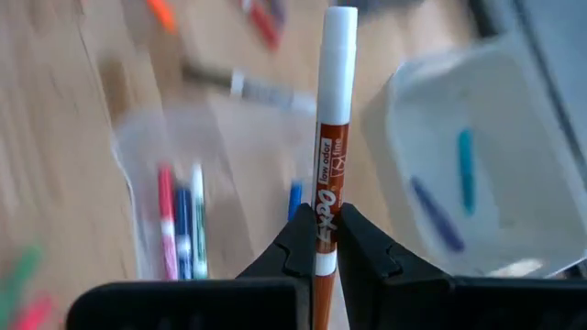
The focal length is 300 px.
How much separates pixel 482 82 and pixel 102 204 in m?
0.370

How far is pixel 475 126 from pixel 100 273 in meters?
0.383

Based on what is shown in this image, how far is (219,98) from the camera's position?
0.916 ft

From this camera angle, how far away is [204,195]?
10.33 inches

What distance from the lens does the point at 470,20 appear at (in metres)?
0.358

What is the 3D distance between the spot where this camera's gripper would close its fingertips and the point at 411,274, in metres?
0.052

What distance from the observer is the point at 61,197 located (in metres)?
0.239

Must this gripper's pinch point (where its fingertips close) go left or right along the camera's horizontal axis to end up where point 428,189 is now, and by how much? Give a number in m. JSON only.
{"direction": "right", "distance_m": 0.123}

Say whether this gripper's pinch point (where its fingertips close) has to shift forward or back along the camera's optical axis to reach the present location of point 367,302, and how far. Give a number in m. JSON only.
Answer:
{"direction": "back", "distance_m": 0.044}

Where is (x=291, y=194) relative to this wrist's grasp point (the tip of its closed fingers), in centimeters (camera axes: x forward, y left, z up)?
(16.1, 1.8, -0.8)

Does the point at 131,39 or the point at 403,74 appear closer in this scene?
the point at 403,74

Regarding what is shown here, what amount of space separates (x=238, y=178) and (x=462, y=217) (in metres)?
0.234

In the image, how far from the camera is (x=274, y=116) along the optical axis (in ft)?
0.944

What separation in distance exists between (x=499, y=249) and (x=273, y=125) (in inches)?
10.11

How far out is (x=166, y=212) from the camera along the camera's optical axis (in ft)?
0.791

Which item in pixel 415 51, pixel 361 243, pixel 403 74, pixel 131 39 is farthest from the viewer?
pixel 415 51

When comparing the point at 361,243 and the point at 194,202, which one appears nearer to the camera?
the point at 361,243

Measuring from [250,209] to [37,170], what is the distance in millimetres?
175

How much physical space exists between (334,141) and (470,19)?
375mm

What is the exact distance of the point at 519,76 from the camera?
26.5cm

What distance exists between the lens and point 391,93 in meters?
0.263

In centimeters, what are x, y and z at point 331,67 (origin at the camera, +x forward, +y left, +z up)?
(8.4, -0.9, 2.8)

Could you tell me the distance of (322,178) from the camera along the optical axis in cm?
9.2

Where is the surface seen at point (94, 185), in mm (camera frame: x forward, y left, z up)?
(246, 171, -17)

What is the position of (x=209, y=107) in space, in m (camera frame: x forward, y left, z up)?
(0.276, 0.083, 0.053)

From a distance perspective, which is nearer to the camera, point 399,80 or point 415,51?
point 399,80

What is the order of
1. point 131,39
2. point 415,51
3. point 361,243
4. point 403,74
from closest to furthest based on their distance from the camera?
point 361,243 → point 403,74 → point 131,39 → point 415,51
